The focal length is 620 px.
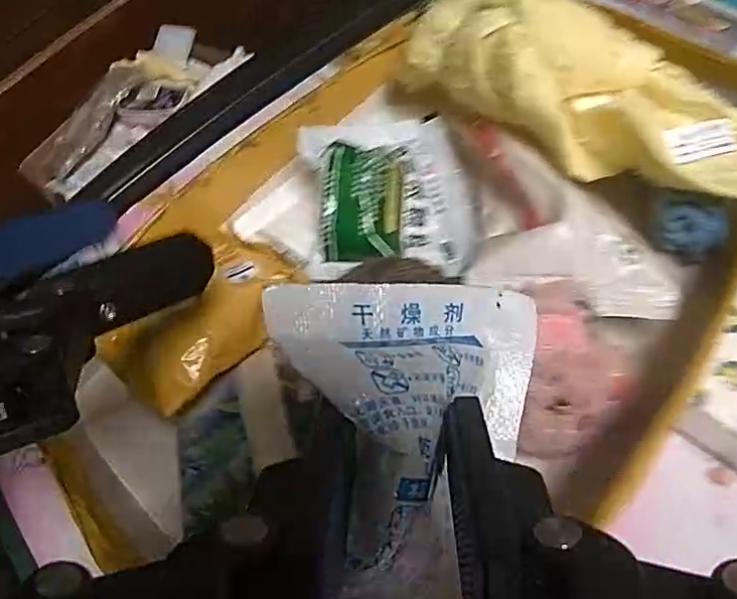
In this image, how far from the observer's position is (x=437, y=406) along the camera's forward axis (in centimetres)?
12.4

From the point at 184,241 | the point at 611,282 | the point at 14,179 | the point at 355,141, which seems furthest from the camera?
the point at 14,179

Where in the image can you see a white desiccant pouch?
(398, 367)

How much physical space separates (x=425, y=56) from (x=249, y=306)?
0.411ft

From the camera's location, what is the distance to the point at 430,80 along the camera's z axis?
0.25m

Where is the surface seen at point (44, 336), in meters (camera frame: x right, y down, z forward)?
(-0.066, 0.009, 0.115)

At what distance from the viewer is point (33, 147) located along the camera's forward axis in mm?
840

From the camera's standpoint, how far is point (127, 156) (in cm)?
30.8

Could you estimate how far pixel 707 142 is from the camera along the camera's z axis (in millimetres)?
190

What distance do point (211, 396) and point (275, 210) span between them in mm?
88

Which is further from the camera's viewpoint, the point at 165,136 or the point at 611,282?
the point at 165,136

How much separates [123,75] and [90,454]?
657 millimetres

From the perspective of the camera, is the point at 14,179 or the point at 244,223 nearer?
the point at 244,223

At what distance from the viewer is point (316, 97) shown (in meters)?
0.26

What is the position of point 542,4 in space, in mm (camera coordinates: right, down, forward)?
(63, -106, 200)

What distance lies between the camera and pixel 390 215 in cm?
22.7

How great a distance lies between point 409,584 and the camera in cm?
13.1

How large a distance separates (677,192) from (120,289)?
0.600ft
